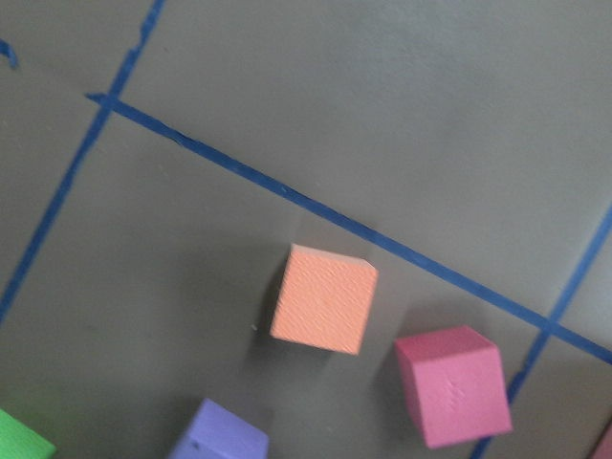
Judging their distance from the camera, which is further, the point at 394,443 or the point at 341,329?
the point at 394,443

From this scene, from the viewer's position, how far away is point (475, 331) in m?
0.356

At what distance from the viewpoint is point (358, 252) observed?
13.80 inches

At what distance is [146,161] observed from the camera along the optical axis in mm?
346

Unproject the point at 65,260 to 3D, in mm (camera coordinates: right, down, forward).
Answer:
(-191, 26, 349)

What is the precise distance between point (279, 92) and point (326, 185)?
0.265 feet

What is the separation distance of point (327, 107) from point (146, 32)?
0.152 meters

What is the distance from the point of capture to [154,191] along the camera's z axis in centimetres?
34.8

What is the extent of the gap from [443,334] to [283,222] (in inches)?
6.04

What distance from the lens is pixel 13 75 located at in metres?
0.342

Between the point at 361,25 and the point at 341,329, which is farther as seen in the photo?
the point at 361,25

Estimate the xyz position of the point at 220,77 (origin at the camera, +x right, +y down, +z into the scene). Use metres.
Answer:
(-0.067, -0.117, 0.343)

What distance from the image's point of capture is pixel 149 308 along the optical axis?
352 millimetres

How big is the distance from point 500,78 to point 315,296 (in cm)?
22.4

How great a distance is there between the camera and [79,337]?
0.352 metres

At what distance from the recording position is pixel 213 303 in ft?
1.159

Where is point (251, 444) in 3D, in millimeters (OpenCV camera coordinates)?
(-42, 166, 337)

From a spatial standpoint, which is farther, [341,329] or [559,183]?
[559,183]

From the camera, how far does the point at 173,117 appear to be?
0.344 m

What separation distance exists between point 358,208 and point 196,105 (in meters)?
0.150

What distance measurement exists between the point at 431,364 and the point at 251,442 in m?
0.151
